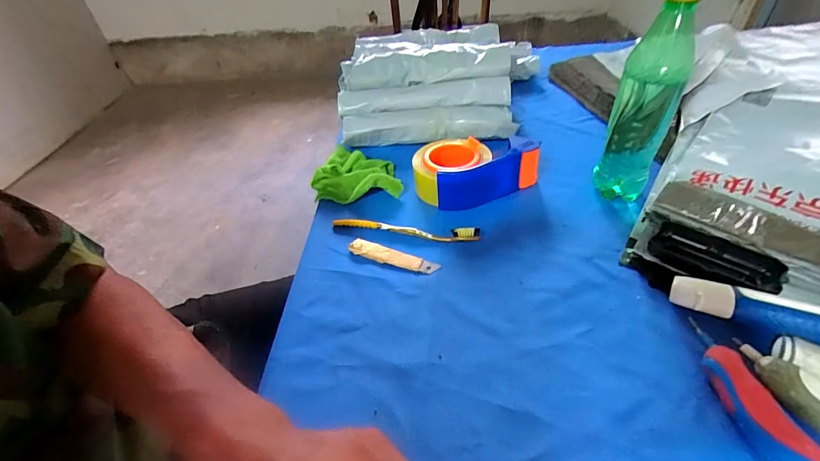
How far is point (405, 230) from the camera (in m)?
0.478
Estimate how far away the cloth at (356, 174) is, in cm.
58.3
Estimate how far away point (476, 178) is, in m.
0.496
